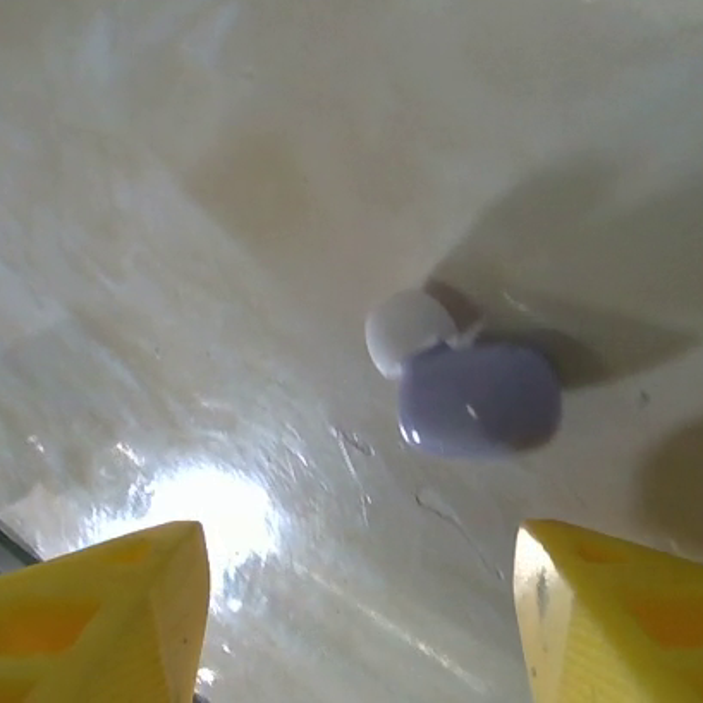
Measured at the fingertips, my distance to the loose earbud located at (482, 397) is 3 centimeters.
